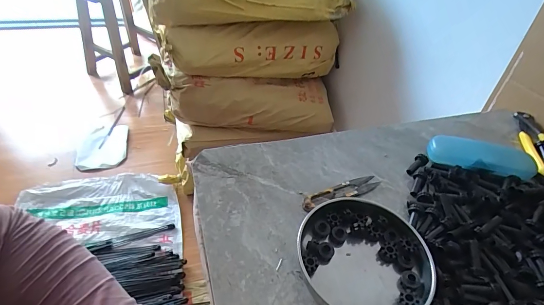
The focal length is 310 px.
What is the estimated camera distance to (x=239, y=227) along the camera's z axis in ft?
1.217

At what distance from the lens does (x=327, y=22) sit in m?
1.066

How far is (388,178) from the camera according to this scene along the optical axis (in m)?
0.448

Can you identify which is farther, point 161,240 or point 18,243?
point 161,240

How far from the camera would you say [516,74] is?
0.618 m

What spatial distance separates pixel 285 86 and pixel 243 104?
207 millimetres

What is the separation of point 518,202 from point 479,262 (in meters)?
0.137

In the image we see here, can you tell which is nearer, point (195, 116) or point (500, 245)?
point (500, 245)

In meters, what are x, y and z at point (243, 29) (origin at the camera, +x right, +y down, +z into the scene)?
(-0.096, -0.409, 1.047)

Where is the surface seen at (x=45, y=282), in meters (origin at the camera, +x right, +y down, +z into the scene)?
(-0.178, 0.103, 0.247)

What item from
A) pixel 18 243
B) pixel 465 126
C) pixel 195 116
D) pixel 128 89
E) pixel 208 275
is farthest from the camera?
pixel 128 89

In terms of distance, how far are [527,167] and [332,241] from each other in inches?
13.19

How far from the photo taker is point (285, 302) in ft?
1.028

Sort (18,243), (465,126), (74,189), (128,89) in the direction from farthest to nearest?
(128,89), (74,189), (465,126), (18,243)

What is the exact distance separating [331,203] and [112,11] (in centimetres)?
239.2

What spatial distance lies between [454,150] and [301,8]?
0.726 m

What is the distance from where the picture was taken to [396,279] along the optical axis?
34.9 centimetres

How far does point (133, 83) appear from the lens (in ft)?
6.782

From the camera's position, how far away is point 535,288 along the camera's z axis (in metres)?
0.341

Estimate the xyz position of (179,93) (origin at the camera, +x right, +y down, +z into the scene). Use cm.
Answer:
(-32.6, -20.6, 110.6)

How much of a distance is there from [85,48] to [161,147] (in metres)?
1.190

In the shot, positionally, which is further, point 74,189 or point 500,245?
point 74,189

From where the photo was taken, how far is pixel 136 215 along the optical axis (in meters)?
1.286
